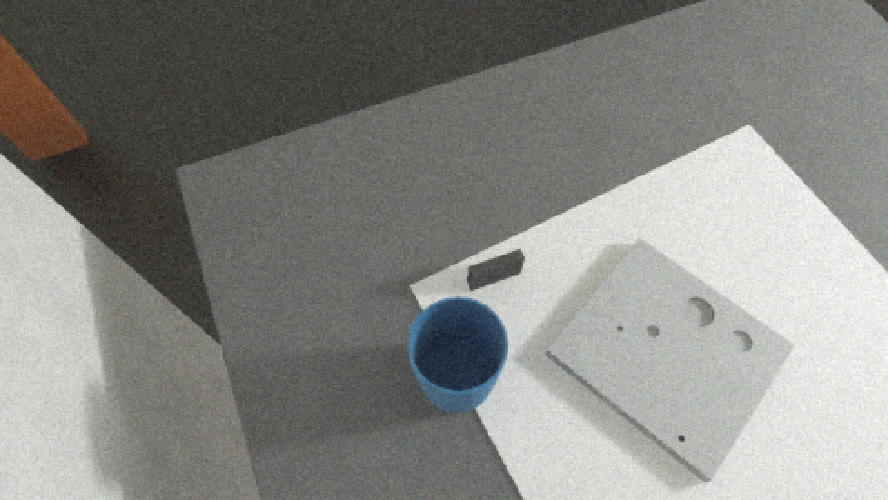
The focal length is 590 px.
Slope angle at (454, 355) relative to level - 0°
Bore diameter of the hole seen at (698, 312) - 3.0 centimeters
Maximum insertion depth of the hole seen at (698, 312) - 0.6 centimeters
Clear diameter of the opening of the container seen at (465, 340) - 7.4 centimeters
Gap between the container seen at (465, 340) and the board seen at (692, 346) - 4.9 centimeters
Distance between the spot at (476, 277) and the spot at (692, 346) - 21.0 centimeters
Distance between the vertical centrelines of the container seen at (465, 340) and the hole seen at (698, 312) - 23.6 centimeters
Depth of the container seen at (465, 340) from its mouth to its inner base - 9.1 centimeters
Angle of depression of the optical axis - 63°
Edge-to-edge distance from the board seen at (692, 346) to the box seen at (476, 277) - 6.8 centimeters
